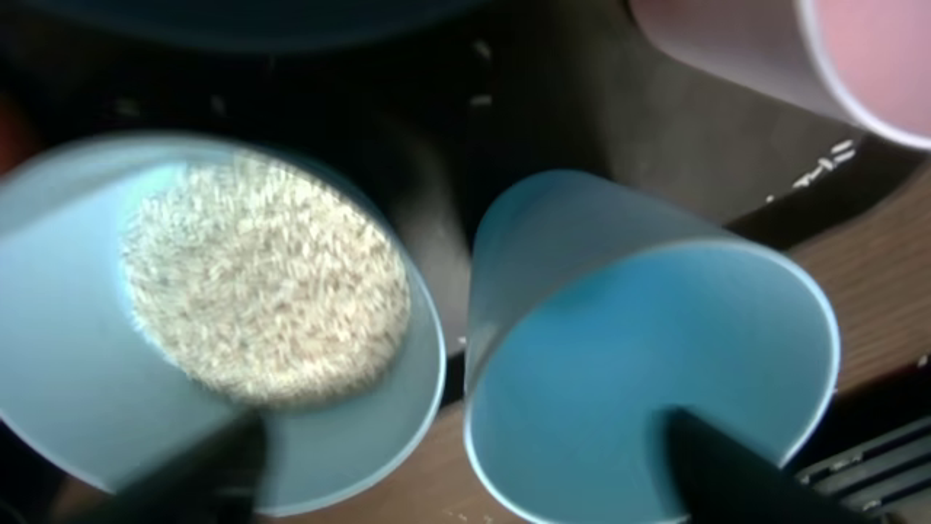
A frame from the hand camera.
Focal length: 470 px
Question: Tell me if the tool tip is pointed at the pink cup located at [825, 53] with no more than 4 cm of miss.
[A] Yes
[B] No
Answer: B

